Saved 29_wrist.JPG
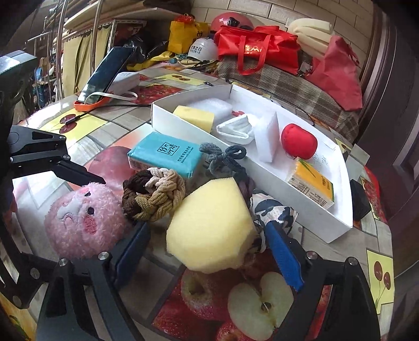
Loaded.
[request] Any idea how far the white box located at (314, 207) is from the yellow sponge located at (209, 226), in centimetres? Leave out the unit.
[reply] 11.5
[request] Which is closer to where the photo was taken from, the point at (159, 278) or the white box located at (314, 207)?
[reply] point at (159, 278)
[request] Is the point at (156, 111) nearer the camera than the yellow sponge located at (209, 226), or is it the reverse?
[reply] yellow sponge located at (209, 226)
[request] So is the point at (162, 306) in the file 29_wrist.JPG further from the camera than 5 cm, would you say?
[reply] yes
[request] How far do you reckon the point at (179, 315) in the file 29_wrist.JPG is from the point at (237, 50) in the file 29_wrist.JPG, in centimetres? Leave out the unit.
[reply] 81.0
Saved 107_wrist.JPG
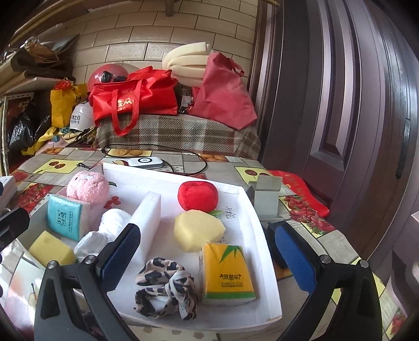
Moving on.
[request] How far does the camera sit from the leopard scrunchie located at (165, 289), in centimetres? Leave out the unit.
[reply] 11.2
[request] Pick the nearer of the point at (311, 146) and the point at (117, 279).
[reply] point at (117, 279)
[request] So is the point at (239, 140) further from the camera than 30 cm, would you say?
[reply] yes
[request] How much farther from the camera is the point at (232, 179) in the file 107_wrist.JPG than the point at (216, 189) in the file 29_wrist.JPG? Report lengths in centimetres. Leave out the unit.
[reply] 31.2
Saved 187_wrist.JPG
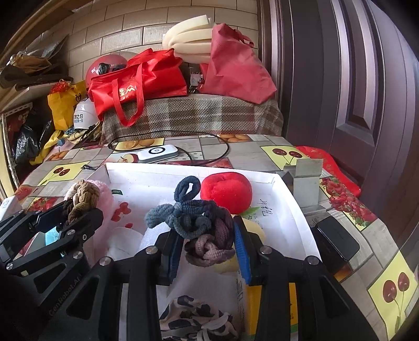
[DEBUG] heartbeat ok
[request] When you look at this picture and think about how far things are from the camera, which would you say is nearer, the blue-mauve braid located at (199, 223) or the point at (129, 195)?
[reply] blue-mauve braid located at (199, 223)
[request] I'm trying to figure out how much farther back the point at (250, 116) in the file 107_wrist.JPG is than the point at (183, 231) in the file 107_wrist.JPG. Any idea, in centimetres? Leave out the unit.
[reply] 40.7
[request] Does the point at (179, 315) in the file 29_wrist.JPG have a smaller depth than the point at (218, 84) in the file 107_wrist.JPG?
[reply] yes
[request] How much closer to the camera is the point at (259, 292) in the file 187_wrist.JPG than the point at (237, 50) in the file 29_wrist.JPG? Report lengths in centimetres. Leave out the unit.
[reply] 43.9
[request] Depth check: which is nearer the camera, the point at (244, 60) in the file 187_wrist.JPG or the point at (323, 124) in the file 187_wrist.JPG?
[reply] point at (244, 60) in the file 187_wrist.JPG
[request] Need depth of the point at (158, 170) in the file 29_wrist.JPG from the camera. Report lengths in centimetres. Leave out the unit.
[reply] 13.5
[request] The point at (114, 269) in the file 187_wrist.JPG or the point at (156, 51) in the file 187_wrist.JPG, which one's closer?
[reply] point at (114, 269) in the file 187_wrist.JPG
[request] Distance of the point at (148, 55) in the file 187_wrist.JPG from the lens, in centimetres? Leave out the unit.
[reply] 47.7
